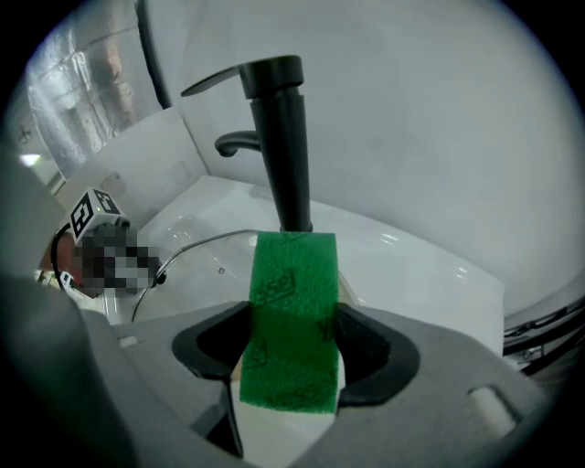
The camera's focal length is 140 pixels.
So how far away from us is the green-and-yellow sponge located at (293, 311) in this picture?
Approximately 10.0 cm.
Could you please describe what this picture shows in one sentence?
A gripper holds a green sponge in front of a white basin with a black faucet, while another device with a black-and-white marker cube is visible at the left.
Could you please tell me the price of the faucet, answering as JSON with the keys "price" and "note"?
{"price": null, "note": "The price of the faucet can't be told from the photo."}
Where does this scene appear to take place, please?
It appears to take place at a white sink or basin.
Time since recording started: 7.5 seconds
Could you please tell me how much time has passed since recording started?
7.5 seconds have passed since recording started.
